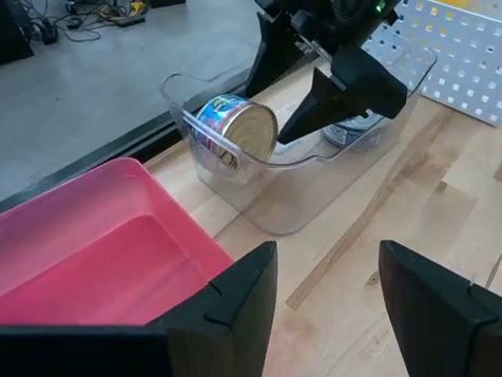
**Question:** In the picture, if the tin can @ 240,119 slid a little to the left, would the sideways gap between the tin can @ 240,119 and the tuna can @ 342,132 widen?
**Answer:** Yes

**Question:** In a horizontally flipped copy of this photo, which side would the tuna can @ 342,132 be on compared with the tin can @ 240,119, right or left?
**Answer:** Left

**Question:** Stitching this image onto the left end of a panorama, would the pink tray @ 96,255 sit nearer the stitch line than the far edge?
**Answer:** No

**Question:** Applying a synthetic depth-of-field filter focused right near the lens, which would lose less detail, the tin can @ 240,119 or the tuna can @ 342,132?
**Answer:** The tin can

